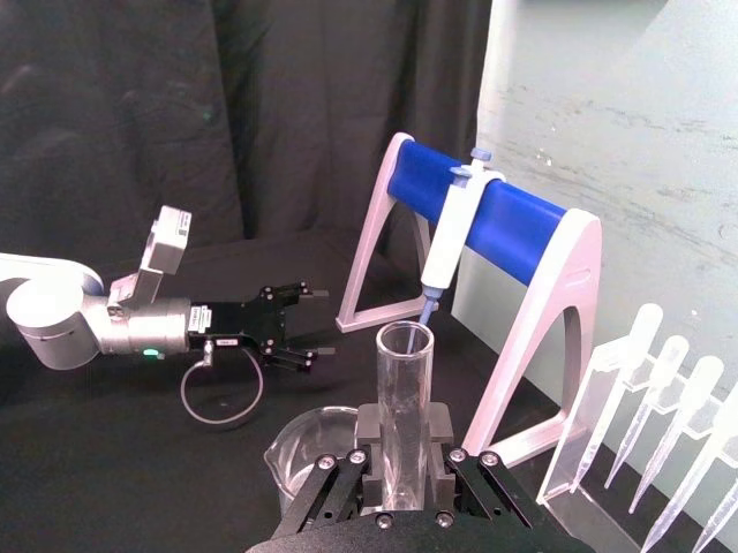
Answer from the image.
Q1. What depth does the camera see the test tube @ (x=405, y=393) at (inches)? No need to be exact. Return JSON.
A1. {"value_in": 5}

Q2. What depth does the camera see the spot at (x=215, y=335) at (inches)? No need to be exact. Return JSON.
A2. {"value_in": 18}

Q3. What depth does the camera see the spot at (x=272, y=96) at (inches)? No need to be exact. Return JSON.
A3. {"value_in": 31}

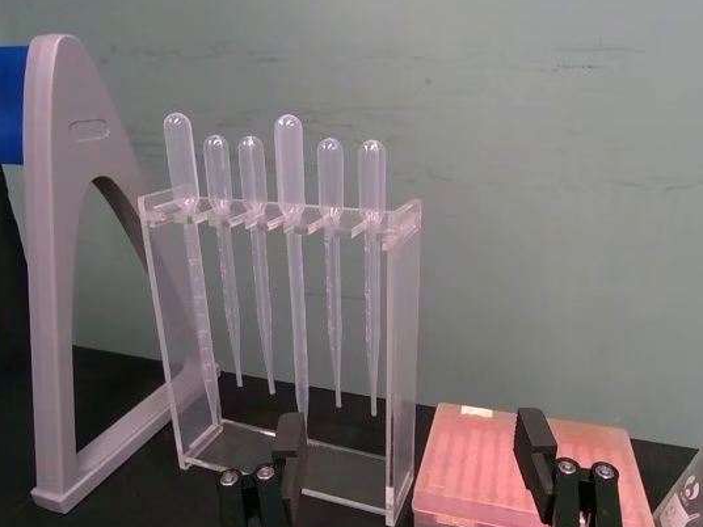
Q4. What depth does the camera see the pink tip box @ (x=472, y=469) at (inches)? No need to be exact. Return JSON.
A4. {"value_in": 11}

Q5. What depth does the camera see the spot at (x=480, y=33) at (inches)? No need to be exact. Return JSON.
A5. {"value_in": 21}

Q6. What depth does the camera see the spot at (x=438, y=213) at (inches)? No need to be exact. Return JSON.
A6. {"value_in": 25}

